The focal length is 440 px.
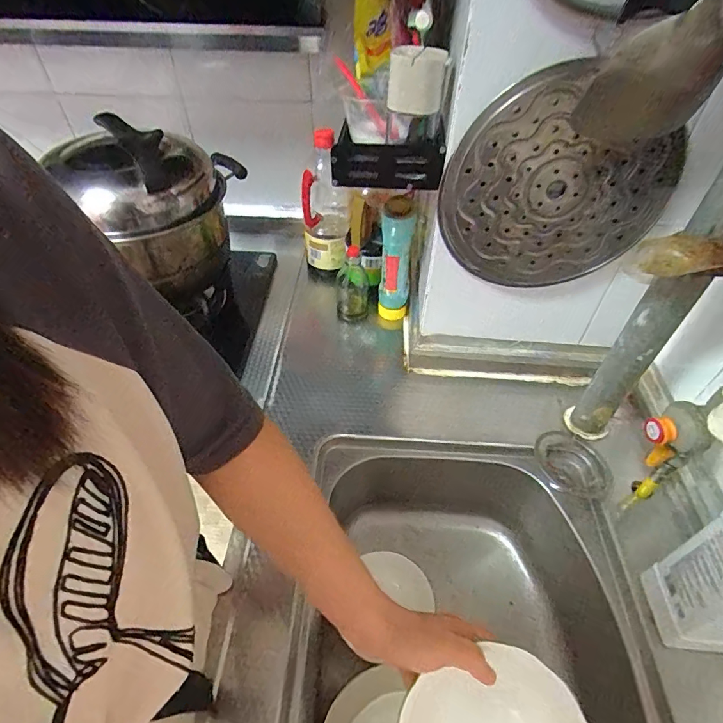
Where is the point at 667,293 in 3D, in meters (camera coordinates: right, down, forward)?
(0.336, -0.074, 0.484)

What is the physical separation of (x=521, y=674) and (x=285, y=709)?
0.859 ft

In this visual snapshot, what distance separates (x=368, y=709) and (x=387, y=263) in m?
0.629

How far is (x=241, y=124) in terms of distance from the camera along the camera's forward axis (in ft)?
2.645

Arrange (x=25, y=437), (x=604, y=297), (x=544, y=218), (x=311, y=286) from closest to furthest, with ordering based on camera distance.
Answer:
1. (x=25, y=437)
2. (x=544, y=218)
3. (x=604, y=297)
4. (x=311, y=286)

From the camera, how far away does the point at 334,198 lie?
85.9 centimetres

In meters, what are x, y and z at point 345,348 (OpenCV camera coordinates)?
(-0.034, -0.028, 0.944)

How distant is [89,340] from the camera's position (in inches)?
9.79

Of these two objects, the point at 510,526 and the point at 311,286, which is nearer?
the point at 510,526

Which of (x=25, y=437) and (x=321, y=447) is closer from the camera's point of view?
(x=25, y=437)

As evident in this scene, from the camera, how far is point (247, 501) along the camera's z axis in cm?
38.1

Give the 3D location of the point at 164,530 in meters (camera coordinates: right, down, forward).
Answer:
(-0.135, 0.115, 0.301)

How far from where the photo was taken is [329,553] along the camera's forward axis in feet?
1.237

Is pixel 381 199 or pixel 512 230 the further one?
pixel 381 199

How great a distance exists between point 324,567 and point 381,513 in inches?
16.14

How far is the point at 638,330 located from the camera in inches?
20.78

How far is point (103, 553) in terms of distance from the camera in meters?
0.268

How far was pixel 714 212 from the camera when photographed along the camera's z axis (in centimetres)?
41.0

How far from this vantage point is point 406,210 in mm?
699

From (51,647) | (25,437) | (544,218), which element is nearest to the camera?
(25,437)

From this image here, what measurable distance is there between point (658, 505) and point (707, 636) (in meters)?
0.215

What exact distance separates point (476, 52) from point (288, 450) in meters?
0.582

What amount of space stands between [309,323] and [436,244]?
1.454ft
